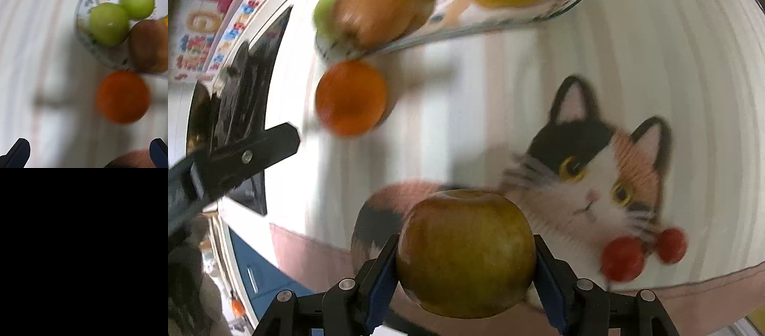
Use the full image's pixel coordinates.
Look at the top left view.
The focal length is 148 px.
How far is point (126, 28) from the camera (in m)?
0.163
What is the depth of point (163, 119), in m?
0.199
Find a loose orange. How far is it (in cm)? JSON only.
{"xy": [122, 96], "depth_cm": 15.2}
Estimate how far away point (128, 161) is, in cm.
19.1
